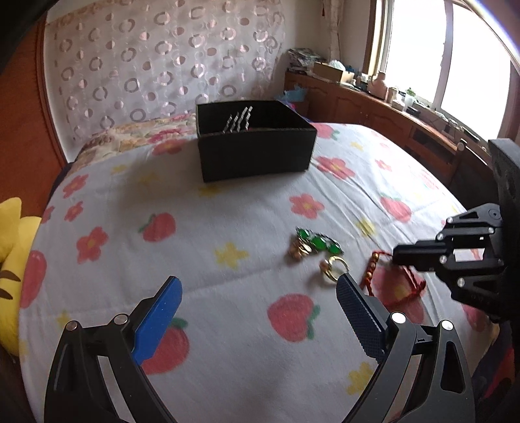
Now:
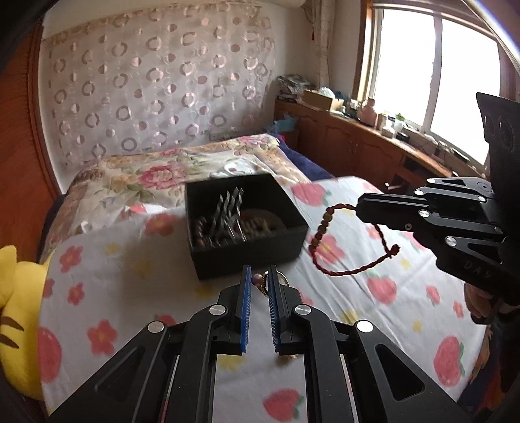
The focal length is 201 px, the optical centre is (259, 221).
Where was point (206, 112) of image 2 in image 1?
[215, 82]
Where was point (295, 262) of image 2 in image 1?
[303, 173]
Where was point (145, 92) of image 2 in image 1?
[153, 65]
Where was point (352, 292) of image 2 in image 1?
[365, 204]
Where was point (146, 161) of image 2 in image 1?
[155, 126]
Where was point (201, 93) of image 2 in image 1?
[210, 64]
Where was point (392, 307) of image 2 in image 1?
[408, 226]
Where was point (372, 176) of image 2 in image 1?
hidden
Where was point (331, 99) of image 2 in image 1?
[341, 71]
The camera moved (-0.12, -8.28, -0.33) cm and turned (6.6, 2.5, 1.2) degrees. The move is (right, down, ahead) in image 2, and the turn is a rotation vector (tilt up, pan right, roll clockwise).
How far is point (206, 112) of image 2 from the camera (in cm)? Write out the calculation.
Match in image 1: (215, 82)
Lens distortion: too large to triangulate
Depth ≈ 169.8 cm
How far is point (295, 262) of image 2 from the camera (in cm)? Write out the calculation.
Match in image 1: (303, 173)
Lens distortion: small
Corrected for the turn = (303, 173) rotated by (-6.6, -2.5, -1.2) degrees = (292, 196)
Shift in y = 196 − 262 = -66 px
Pixels from centre = 196 − 221 = -25 px
Depth = (focal length × move down − pixels from centre × move ahead) ÷ shift = (201 × (-8.28) − (-25) × (-0.33)) ÷ (-66) = (-1664.28 − 8.25) ÷ (-66) = -1672.53 ÷ (-66) = 25.3 cm
